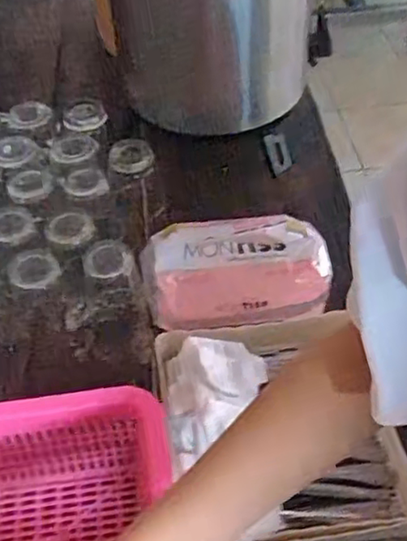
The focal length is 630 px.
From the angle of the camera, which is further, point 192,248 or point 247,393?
point 192,248

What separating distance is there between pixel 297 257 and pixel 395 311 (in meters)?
0.349

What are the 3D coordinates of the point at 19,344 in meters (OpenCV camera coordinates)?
(-0.206, 0.083, 0.702)

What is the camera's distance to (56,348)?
2.308 ft

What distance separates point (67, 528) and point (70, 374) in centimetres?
17.7

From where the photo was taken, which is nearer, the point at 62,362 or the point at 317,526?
the point at 317,526

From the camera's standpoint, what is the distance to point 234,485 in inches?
14.44

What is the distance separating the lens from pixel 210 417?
56.4cm

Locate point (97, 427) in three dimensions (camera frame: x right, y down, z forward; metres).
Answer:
(-0.092, 0.137, 0.548)

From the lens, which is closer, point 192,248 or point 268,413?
point 268,413

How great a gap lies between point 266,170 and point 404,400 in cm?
57.9

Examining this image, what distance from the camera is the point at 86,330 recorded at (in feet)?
2.351

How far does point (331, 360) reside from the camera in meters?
0.387

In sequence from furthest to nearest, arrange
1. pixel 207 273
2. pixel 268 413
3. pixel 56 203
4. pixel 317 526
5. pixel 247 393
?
pixel 56 203, pixel 207 273, pixel 247 393, pixel 317 526, pixel 268 413

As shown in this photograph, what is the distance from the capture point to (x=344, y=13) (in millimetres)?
2220

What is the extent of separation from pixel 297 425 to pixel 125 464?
0.270 metres

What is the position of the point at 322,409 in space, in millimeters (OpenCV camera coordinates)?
(71, 84, 379)

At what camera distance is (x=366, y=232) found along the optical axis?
32.7cm

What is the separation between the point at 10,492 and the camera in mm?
585

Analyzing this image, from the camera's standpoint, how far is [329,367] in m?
0.386

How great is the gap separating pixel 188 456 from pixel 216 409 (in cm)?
4.7

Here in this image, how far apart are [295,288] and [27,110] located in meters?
0.447

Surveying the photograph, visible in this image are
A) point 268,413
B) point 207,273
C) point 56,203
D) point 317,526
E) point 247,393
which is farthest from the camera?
point 56,203
